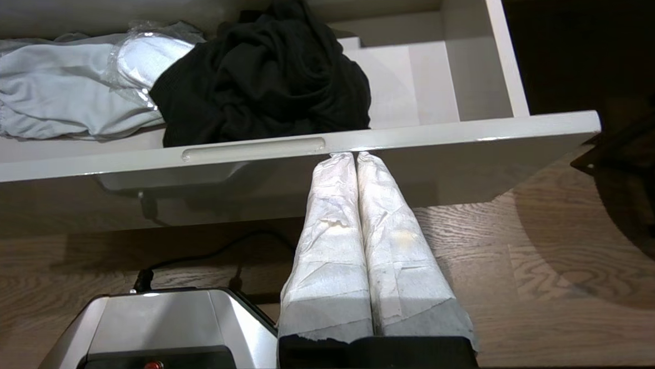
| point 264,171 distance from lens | 32cm. |
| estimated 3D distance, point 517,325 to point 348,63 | 70cm. |
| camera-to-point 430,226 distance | 85cm. |
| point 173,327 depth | 59cm. |
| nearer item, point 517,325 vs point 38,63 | Point 38,63. |
